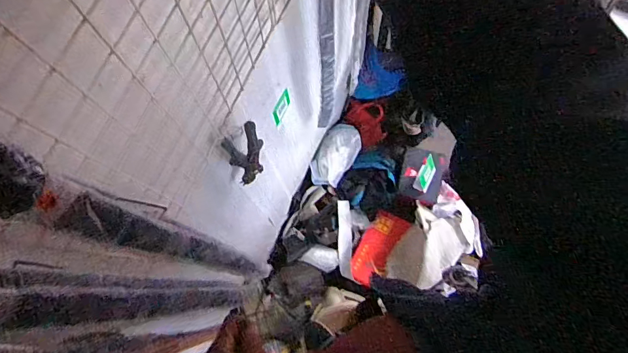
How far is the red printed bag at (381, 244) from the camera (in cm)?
173.6
